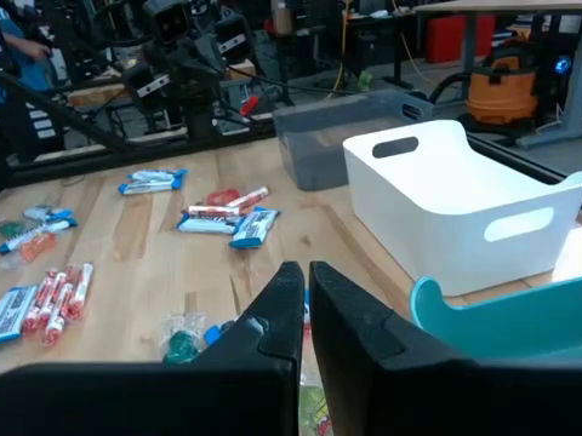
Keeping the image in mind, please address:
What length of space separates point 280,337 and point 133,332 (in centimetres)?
29.5

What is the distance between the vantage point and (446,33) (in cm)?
426.2

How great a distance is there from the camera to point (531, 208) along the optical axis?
28.4 centimetres

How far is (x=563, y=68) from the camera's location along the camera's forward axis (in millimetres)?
2634

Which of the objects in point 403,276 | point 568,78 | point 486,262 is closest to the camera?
point 486,262

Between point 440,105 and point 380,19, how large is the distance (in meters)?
1.236

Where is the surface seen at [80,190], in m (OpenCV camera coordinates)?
(-0.334, -0.043, 0.611)

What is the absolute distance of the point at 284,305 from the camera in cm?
7.7

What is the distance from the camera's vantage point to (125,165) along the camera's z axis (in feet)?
2.281

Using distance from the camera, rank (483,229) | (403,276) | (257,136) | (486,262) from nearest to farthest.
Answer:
(483,229) < (486,262) < (403,276) < (257,136)

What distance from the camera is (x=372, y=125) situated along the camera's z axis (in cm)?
64.5

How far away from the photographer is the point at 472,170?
1.411ft

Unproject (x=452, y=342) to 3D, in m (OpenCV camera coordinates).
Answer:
(0.096, 0.074, 0.238)

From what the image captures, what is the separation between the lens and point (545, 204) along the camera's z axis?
28.6cm

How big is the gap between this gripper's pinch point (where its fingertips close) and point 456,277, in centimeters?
23.3

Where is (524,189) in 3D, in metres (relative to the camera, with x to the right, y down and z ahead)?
(0.211, -0.026, 0.363)

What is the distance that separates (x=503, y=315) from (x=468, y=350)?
3.0 centimetres

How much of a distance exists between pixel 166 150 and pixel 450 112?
2983 mm

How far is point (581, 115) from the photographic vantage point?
259.0cm

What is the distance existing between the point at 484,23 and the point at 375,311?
433.1 centimetres

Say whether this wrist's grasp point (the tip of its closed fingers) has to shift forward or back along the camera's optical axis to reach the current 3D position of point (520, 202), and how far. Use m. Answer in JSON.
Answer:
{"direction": "forward", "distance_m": 0.168}

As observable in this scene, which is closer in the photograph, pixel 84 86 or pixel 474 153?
pixel 474 153

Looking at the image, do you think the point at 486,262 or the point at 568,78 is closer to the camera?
the point at 486,262

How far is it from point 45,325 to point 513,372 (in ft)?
1.271

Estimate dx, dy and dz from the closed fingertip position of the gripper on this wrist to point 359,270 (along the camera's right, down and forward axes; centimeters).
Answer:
(5.6, 3.0, 25.3)

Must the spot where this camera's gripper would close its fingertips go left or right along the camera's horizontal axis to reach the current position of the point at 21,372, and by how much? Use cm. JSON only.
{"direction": "left", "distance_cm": 2.9}

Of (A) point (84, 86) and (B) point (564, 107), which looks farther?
(B) point (564, 107)
